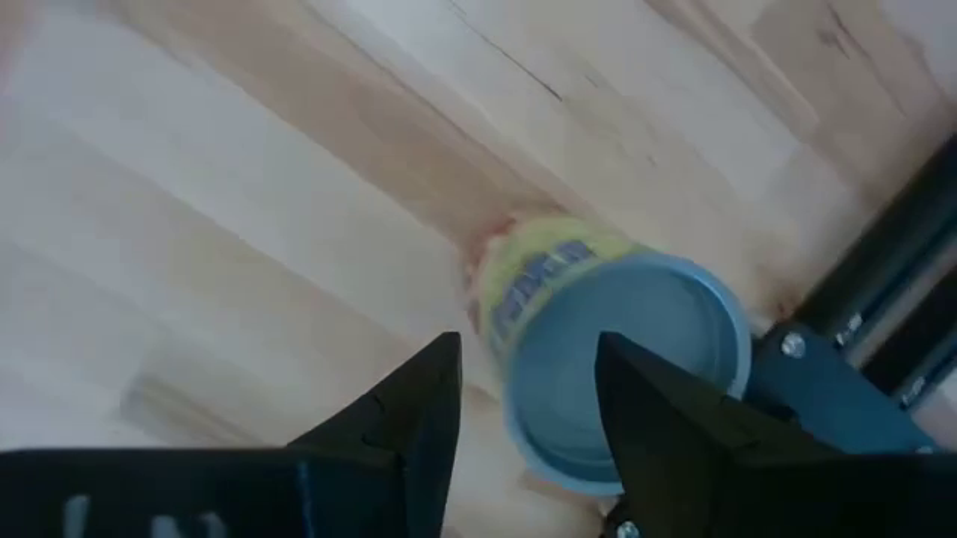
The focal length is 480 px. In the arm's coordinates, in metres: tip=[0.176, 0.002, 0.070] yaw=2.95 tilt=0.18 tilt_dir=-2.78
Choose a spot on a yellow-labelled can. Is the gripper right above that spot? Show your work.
Yellow-labelled can: at (576, 332)
Spot straight below the gripper: (524, 353)
Offset right in the image ≈ 0.013 m
Offset up in the image ≈ 0.002 m
Image right, in the arm's axes = (cos(yaw), sin(yaw)) = (cos(2.95), sin(2.95)) = (-0.982, 0.190)
Image up, in the arm's axes = (-sin(yaw), cos(yaw)) = (-0.190, -0.982)
Move = offset right · image right + offset up · image up = 0.013 · (-0.982, 0.190) + 0.002 · (-0.190, -0.982) = (-0.013, 0.001) m
Goal = tip + move = (0.176, 0.002) + (-0.013, 0.001) = (0.163, 0.003) m
Length of the move = √((-0.013)² + 0.001²) = 0.013 m
Lined up (within 0.02 m)? 0.013 < 0.02, so yes
